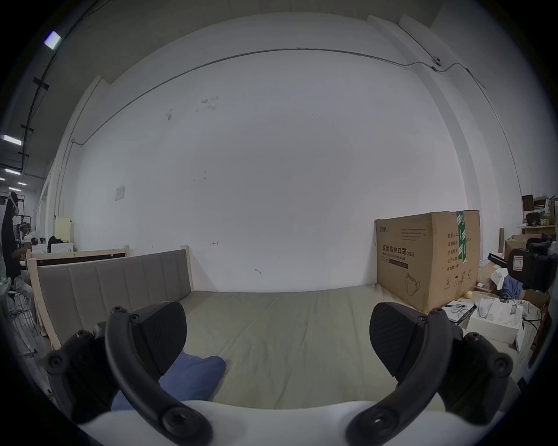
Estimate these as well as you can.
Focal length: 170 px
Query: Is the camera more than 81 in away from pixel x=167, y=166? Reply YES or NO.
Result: NO.
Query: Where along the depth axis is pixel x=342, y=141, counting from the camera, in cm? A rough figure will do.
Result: 121 cm.
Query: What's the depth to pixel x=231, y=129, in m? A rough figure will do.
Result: 1.28 m.
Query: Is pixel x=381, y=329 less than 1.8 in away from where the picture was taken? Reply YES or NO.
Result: NO.
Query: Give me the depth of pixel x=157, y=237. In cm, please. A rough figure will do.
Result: 128 cm.
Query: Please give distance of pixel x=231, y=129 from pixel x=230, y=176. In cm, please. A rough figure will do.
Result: 46 cm.
